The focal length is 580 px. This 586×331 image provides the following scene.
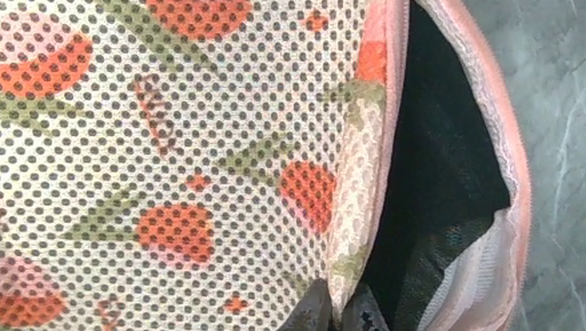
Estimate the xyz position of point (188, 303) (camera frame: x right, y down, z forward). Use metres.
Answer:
(-0.030, 0.040, 0.169)

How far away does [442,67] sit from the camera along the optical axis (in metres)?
0.16

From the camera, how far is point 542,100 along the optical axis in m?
0.22

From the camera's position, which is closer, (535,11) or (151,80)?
(151,80)

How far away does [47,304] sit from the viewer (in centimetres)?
17.3

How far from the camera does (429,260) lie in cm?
16.3

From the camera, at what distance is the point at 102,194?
168 mm

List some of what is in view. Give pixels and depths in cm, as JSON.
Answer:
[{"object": "bag", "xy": [70, 143], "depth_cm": 16.7}]

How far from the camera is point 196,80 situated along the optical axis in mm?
163

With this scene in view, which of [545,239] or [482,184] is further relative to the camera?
[545,239]

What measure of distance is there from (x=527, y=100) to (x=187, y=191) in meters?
0.13

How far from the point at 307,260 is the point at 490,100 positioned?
6.8 cm

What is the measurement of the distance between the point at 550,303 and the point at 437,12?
128 mm

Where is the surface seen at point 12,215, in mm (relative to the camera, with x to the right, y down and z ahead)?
(-76, 14, 169)

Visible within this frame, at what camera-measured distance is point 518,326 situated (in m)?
0.21

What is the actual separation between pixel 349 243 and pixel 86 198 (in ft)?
0.26

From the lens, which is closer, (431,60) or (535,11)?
(431,60)

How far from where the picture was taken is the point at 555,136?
0.22 m
